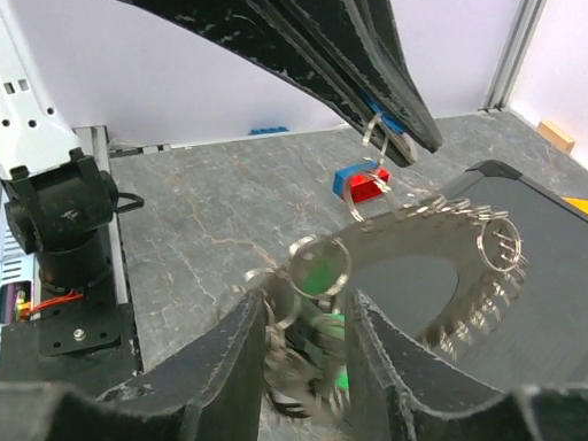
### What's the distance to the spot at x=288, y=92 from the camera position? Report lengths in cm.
82.4 cm

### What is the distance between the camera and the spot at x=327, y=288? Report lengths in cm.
17.4 cm

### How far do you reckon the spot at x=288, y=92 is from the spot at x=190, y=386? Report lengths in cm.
78.3 cm

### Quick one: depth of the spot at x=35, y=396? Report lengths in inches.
1.3 in

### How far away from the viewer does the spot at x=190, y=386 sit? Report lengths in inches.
3.0 in

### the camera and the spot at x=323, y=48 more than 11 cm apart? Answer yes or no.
yes

